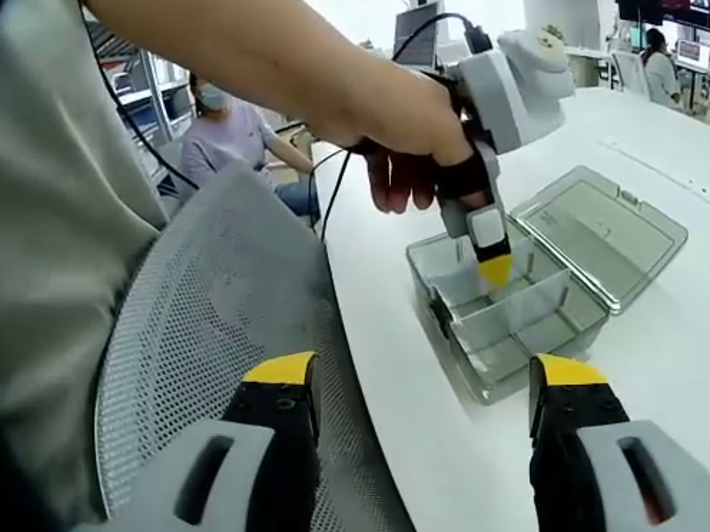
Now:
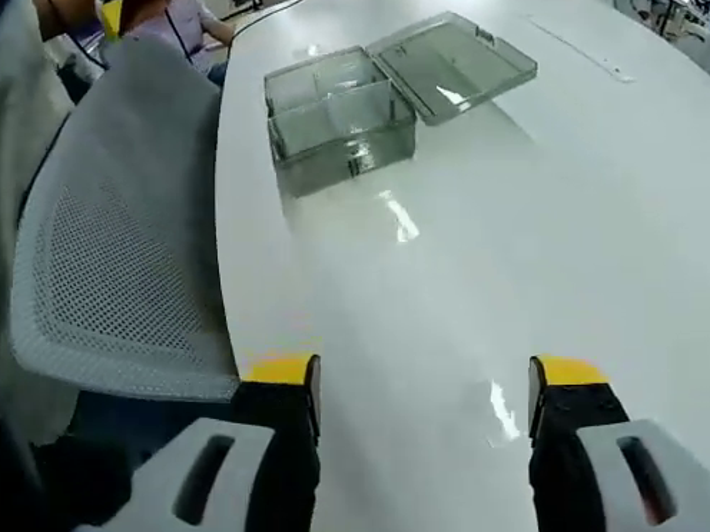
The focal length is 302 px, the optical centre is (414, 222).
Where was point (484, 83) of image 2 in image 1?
[643, 259]
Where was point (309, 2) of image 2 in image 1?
hidden
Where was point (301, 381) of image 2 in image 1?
on the gripper
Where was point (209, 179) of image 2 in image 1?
[340, 362]
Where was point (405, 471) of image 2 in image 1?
out of view
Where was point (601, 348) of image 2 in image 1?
out of view
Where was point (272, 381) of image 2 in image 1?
on the gripper
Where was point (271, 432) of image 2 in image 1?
on the gripper
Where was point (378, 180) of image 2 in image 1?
hidden
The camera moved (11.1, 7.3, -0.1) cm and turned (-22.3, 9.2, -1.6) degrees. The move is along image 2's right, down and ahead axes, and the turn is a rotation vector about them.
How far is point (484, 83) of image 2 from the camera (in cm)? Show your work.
Match in image 1: (643, 259)
Lens distortion: too large to triangulate
Depth ~ 24.2 cm
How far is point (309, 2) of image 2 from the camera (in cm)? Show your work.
Match in image 1: hidden, so can't triangulate
Depth ~ 60.4 cm
